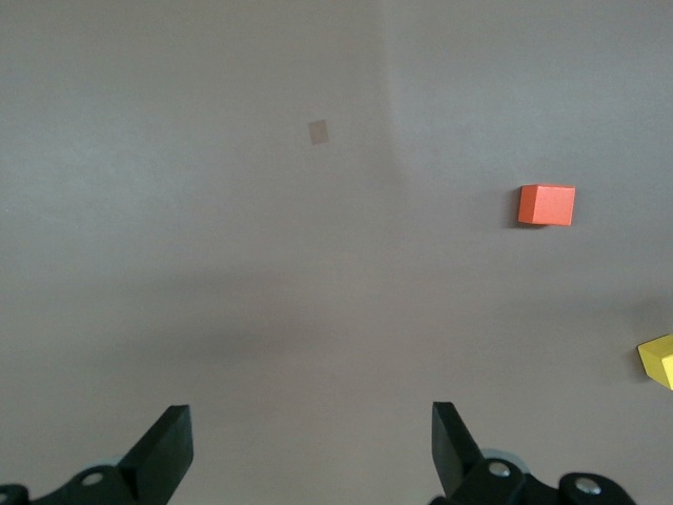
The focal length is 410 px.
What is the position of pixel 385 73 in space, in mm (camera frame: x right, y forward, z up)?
(60, 534, 242)

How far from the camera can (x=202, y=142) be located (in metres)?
0.56

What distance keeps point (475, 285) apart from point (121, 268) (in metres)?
0.51

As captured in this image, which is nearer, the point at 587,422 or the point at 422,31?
the point at 422,31

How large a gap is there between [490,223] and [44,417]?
73.0 cm

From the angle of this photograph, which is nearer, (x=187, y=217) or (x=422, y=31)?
(x=422, y=31)

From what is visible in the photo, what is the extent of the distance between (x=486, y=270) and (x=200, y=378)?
1.464ft

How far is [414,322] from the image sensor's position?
584mm

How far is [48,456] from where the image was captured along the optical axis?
0.64m

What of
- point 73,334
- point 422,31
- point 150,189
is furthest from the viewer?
point 73,334

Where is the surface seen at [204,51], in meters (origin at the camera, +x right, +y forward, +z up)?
(-0.180, 0.537, 0.274)

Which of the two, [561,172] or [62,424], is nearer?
[561,172]

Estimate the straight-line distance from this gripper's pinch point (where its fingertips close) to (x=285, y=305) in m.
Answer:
0.43

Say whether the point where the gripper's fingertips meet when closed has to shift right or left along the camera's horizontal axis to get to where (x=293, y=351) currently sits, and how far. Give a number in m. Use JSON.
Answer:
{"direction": "left", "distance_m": 0.057}

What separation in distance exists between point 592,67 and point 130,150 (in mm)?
626

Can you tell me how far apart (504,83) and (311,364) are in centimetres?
46.8

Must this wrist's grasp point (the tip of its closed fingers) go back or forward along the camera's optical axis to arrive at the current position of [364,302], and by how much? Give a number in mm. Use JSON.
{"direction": "forward", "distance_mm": 418}

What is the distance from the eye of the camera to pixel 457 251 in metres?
0.57

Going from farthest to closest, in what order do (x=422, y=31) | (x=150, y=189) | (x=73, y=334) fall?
(x=73, y=334)
(x=150, y=189)
(x=422, y=31)

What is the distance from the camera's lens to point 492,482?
9.9cm

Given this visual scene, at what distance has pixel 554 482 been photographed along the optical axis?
0.61m

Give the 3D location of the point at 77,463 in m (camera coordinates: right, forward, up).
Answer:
(-0.414, 0.636, -0.325)

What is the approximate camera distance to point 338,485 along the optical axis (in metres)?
0.63

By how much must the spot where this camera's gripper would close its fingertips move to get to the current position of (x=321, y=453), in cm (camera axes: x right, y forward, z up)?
(-1.8, 45.6, -23.8)

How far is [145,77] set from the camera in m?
0.54

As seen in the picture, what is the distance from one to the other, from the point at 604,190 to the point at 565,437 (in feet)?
1.19

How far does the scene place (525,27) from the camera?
520 mm
